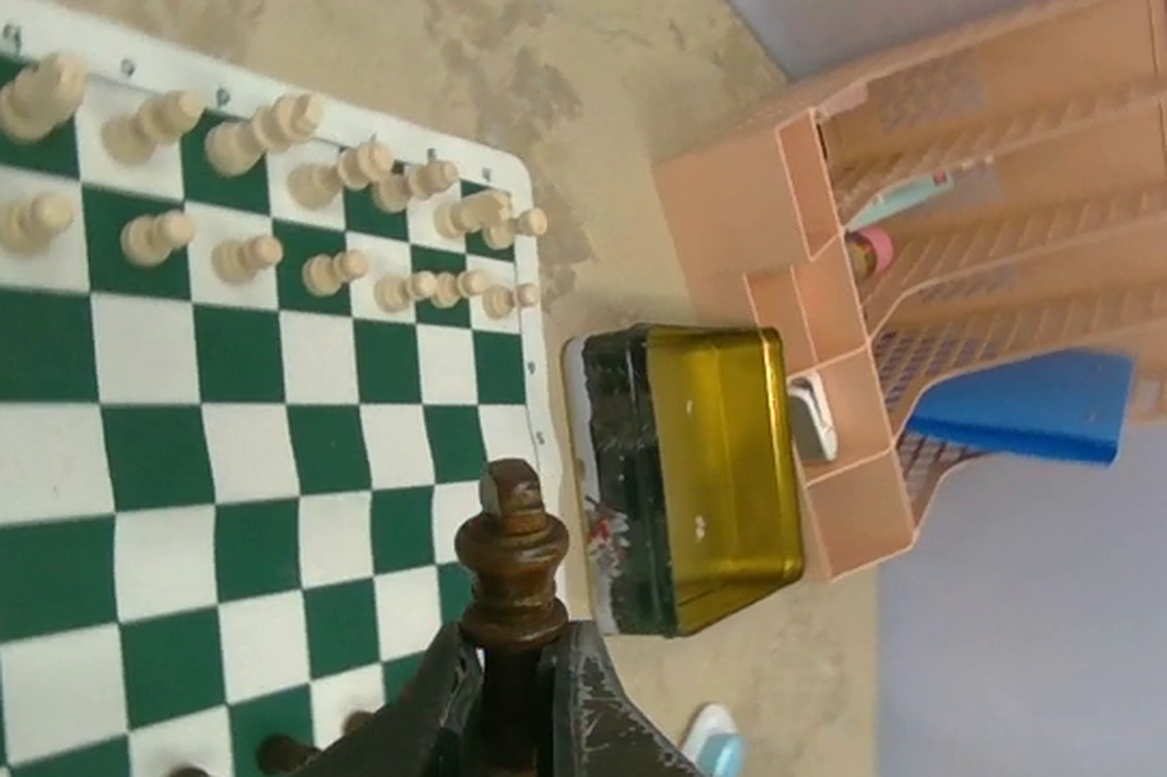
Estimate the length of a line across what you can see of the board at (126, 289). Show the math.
Physical size ~ 25.8 cm
Edges: (99, 19), (176, 767)
Size in pixels = sqrt((176 - 99)**2 + (767 - 19)**2) = 752 px
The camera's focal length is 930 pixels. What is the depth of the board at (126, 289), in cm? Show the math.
Depth = focal length * physical size / size in pixels = 930 * 25.8 / 752 = 31.9 cm
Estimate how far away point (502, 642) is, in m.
0.133
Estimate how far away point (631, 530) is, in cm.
49.9
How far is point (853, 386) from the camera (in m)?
0.662
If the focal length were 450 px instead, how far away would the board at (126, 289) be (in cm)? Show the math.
Depth = focal length * physical size / size in pixels = 450 * 25.8 / 752 = 15.4 cm
